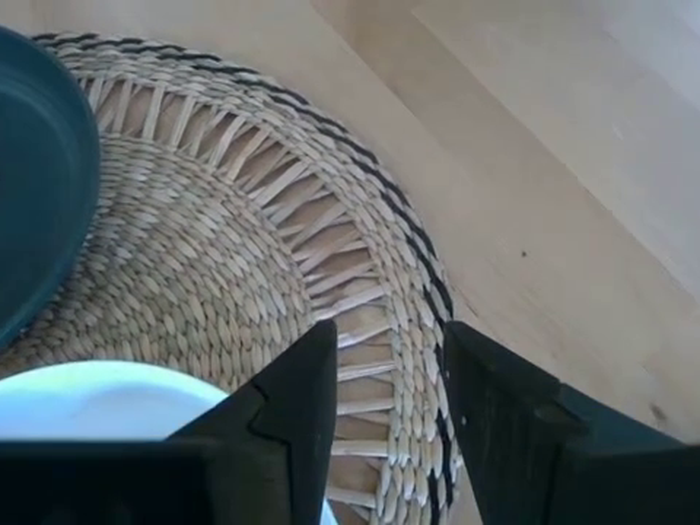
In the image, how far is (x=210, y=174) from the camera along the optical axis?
0.240 metres

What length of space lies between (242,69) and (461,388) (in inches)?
9.09

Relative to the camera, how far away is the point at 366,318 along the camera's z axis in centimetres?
21.5

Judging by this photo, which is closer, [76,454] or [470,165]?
[76,454]

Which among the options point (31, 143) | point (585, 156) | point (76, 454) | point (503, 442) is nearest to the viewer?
point (76, 454)

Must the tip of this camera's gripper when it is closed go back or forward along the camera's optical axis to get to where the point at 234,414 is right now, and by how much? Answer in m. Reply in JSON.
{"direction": "back", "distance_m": 0.047}

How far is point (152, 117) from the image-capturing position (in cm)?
25.3

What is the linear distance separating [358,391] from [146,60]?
21.7 centimetres

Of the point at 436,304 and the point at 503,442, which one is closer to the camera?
the point at 503,442

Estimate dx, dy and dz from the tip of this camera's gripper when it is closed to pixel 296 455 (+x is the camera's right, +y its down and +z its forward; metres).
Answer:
(-0.019, 0.007, -0.047)

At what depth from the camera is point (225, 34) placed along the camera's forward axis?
0.921 ft

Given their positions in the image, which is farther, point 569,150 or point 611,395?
point 569,150

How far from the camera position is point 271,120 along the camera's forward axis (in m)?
0.254

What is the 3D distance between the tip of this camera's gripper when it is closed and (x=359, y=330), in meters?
0.105

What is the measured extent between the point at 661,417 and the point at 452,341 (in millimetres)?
162

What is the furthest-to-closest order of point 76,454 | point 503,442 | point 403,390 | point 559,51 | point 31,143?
point 559,51 → point 31,143 → point 403,390 → point 503,442 → point 76,454

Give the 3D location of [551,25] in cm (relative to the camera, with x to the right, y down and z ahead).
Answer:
(12.7, -14.8, 29.2)

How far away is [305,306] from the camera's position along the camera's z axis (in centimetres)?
21.6

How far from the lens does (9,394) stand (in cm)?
17.7

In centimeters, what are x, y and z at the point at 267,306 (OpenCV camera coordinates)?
(-3.7, 2.0, 21.5)

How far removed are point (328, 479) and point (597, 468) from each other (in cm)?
15.6

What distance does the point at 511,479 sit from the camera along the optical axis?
0.249 ft

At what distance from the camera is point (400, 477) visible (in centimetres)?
19.0

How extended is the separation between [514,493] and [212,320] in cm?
16.4

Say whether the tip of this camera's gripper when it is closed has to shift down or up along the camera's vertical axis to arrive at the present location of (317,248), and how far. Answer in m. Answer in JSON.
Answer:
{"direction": "up", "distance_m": 0.025}

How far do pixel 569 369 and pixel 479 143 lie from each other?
0.414ft

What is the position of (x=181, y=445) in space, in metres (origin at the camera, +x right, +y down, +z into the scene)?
(-0.013, 0.014, 0.035)
